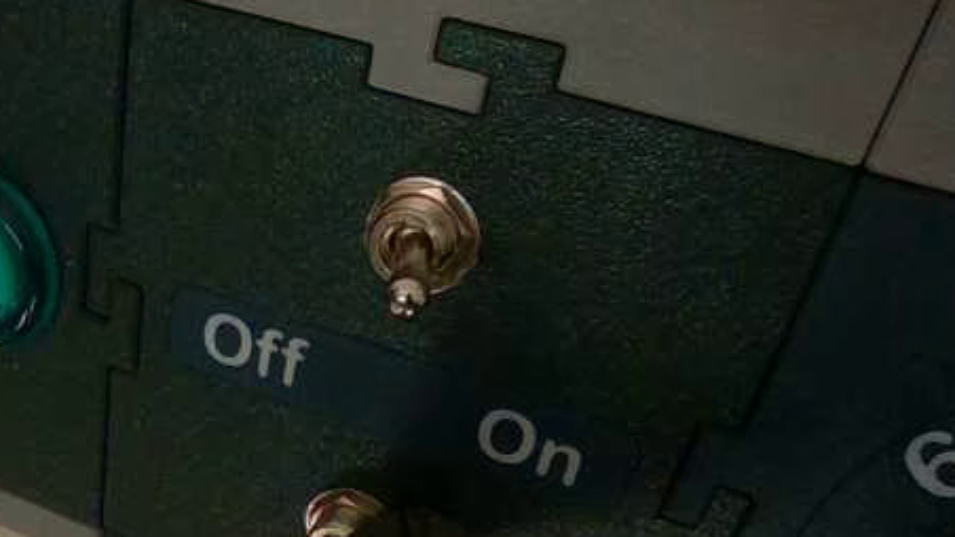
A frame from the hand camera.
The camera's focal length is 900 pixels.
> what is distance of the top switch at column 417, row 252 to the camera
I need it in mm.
Roughly 125 millimetres.
